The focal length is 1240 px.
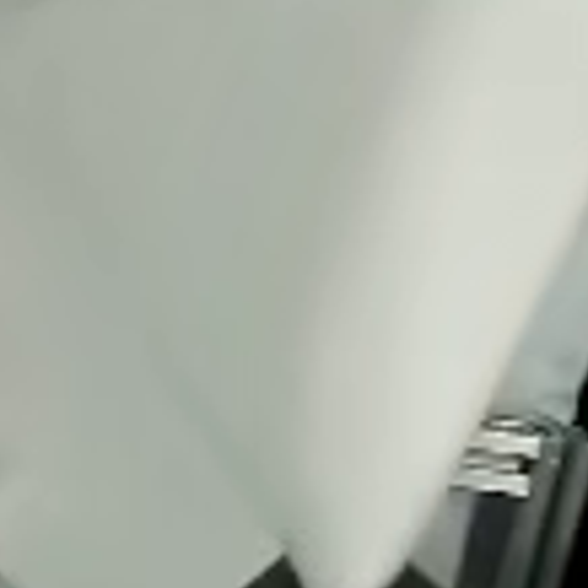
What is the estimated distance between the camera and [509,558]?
16.46 inches

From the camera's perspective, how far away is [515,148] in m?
0.16

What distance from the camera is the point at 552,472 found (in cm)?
41.5

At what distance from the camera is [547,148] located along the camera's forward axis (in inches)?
6.35

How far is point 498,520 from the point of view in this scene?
415 millimetres

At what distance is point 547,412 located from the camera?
414 mm

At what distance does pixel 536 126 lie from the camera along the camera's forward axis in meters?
0.16
